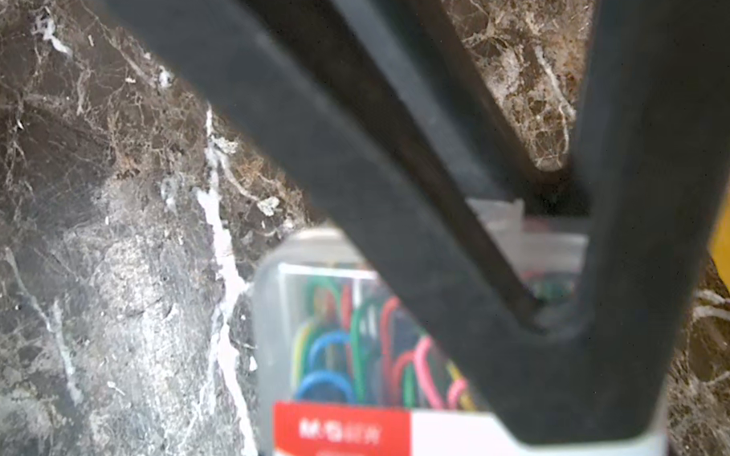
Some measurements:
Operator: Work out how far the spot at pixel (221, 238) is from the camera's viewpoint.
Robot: Estimated at 0.296 m.
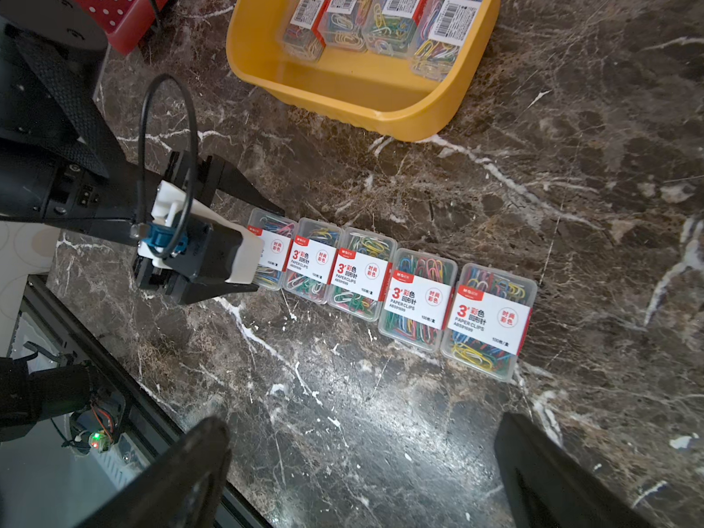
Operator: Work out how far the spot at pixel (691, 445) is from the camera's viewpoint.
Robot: Estimated at 0.174 m.
